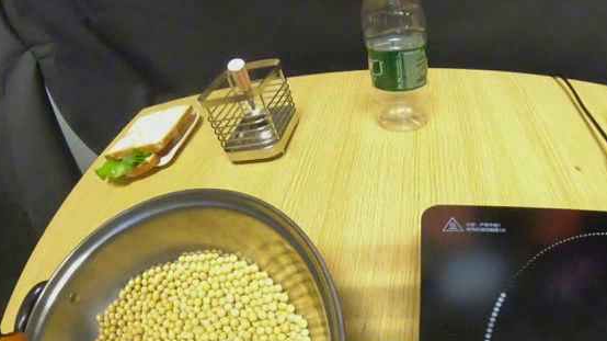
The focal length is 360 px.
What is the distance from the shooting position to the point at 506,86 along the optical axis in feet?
1.562

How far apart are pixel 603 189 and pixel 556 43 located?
381 millimetres

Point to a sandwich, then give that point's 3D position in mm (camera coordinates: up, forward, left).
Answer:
[147, 140], at (64, 487, 220)

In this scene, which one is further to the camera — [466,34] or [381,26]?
[466,34]

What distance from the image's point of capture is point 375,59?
376 millimetres

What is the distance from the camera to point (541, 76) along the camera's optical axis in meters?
0.492

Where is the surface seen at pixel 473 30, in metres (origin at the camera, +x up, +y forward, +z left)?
(0.301, 0.538, -0.265)

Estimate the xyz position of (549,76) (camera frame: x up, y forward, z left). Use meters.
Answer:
(0.218, 0.490, -0.382)

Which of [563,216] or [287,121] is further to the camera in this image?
[287,121]

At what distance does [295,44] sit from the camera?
67.6 centimetres

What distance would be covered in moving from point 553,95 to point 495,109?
117 mm

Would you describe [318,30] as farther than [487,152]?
Yes

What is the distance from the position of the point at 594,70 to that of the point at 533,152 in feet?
1.209

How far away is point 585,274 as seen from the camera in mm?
158

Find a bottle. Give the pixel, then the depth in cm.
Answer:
[396, 45], 35.3 cm

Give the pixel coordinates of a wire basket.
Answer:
(249, 109)

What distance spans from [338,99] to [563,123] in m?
0.305

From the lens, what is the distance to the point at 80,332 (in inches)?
9.25

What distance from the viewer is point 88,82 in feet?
2.823

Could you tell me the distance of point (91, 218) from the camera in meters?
0.461
